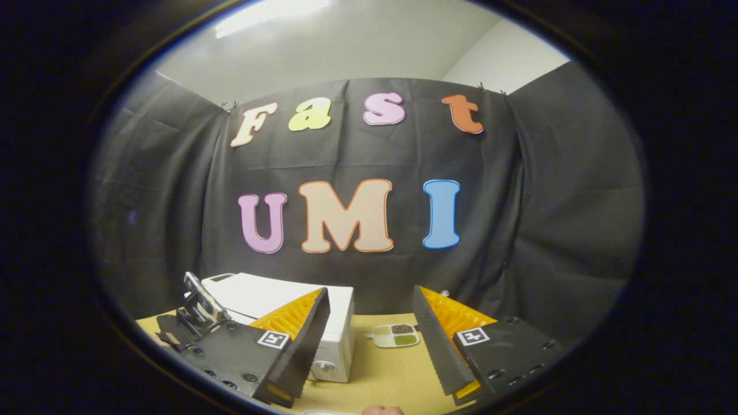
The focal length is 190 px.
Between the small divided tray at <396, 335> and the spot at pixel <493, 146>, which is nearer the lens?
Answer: The small divided tray at <396, 335>
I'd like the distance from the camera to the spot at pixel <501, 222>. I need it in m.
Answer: About 0.654m
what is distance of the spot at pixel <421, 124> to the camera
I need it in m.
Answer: About 0.710m
